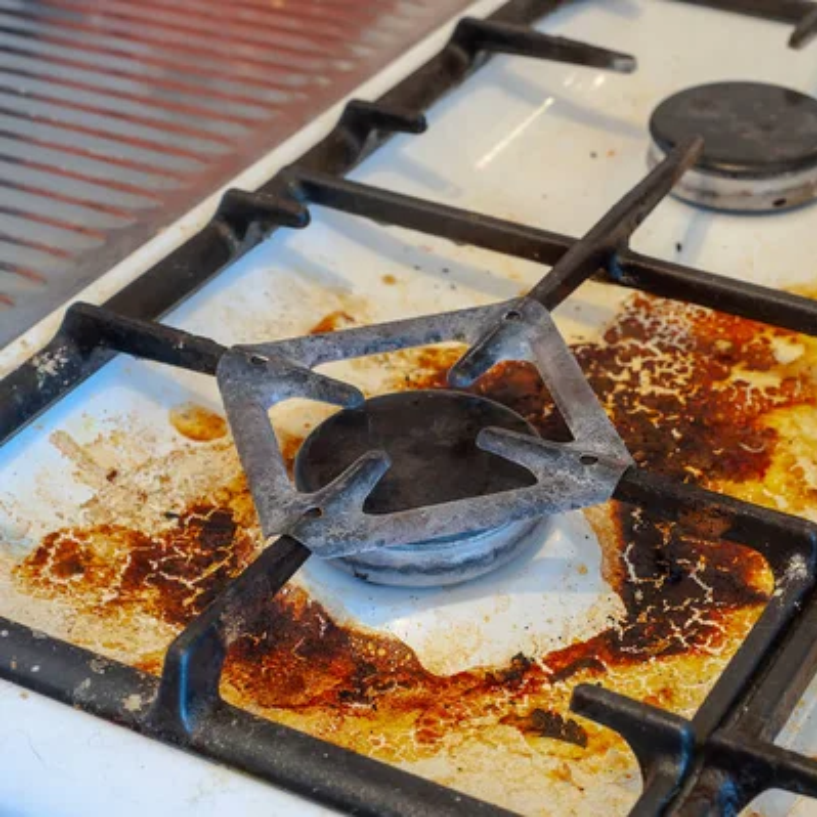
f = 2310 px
1. Would you say the burner cap at (x=422, y=478) is wider than 10 centimetres?
No.
2. The black grate bar at (x=621, y=269) to the burner cap at (x=422, y=478), how far? Round it. Don't use digits.
Twelve centimetres.
3. How far does the camera sit from the burner cap at (x=422, y=478)? Round it. Don't use digits.
Seventy centimetres.
